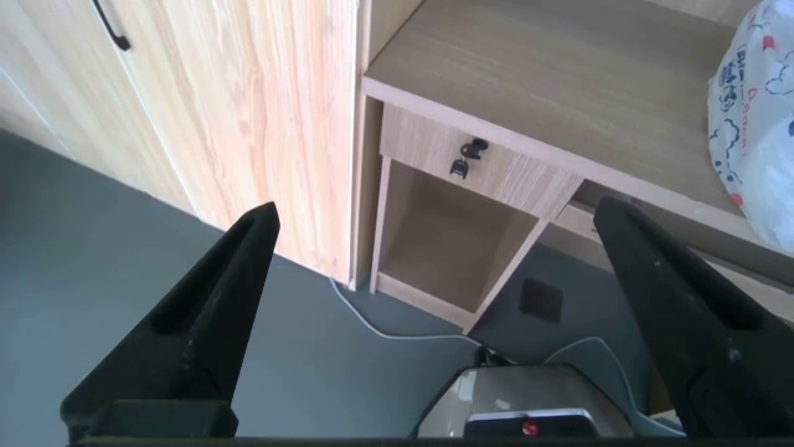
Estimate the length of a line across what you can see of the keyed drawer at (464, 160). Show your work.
Physical size: about 28.9 cm
Edge pixels: (382, 130), (567, 199)
Size in pixels = sqrt((567 - 382)^2 + (199 - 130)^2) = 197 px
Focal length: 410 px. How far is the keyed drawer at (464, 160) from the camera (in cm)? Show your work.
Depth = focal length * physical size / size in pixels = 410 * 28.9 / 197 = 60.1 cm
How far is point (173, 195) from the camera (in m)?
1.258
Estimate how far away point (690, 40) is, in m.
0.675
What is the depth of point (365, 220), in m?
0.906
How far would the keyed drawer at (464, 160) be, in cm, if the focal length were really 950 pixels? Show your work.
Depth = focal length * physical size / size in pixels = 950 * 28.9 / 197 = 139.4 cm
